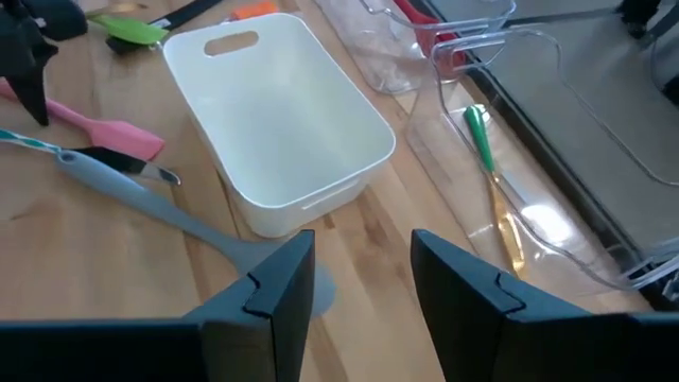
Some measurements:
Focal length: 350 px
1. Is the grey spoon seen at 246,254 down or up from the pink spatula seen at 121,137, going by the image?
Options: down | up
down
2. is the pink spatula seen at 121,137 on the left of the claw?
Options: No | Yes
Yes
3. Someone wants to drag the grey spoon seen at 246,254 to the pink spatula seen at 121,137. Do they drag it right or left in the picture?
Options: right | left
left
